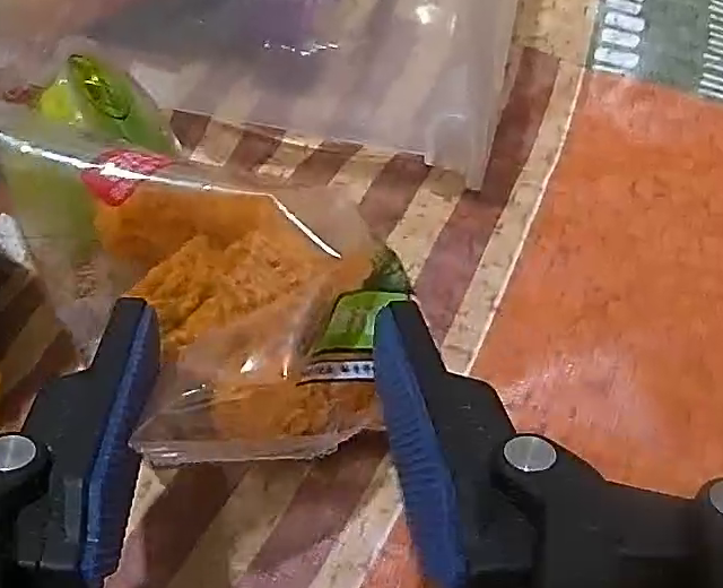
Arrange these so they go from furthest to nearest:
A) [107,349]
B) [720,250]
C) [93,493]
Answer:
[720,250]
[107,349]
[93,493]

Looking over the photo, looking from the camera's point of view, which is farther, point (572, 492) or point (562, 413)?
point (562, 413)

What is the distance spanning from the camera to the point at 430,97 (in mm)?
176

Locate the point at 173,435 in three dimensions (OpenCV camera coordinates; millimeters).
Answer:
(-33, 27, 124)

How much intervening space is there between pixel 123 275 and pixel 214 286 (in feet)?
0.070

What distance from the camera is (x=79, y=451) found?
80 millimetres

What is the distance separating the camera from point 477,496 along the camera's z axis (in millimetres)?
81

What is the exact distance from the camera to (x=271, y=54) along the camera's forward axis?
0.592 feet

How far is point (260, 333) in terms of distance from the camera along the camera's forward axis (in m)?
0.123

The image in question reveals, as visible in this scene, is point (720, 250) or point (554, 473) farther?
point (720, 250)

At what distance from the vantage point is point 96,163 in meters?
0.123

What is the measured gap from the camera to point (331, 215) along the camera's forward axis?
0.134m

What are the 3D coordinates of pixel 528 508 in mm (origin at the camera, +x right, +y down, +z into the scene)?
(20, 26, 79)

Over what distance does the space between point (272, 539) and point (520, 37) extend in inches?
6.76

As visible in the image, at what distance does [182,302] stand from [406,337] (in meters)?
0.043

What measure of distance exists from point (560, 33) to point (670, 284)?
0.096 metres

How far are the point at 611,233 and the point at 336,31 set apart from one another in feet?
0.294

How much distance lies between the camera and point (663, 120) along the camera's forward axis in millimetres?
197

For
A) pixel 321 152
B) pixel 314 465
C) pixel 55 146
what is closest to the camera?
pixel 55 146

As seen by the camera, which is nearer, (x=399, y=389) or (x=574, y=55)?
(x=399, y=389)

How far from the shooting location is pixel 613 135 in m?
0.197

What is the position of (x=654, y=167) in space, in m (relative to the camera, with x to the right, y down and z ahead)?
(0.086, -0.033, 0.189)

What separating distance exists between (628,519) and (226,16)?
0.152m
